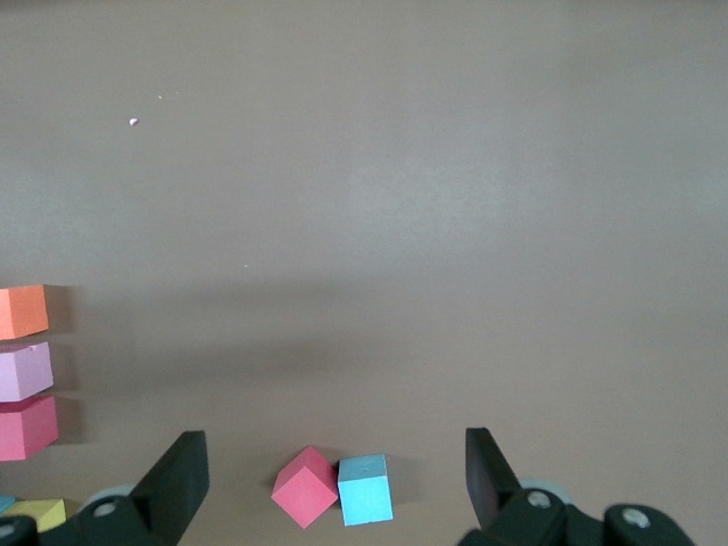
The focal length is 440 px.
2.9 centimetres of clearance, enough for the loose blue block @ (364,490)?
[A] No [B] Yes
[A]
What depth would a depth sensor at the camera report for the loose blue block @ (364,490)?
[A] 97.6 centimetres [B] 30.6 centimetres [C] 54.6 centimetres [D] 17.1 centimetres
[C]
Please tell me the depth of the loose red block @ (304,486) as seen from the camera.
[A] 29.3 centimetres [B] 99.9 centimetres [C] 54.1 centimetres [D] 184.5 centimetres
[C]
